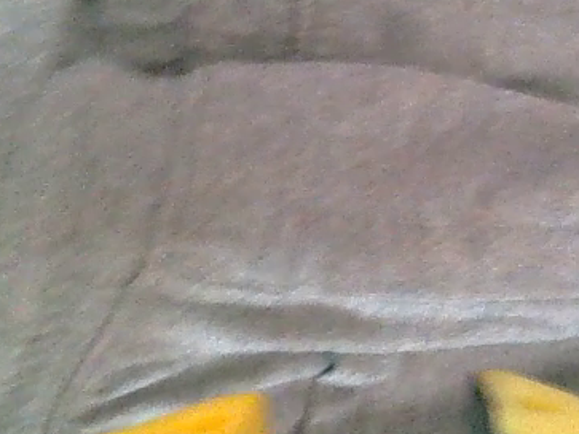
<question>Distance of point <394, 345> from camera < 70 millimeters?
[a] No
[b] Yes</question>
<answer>[a] No</answer>
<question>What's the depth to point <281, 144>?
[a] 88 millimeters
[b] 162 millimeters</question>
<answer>[b] 162 millimeters</answer>
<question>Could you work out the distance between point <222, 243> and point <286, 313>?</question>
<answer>26 millimeters</answer>
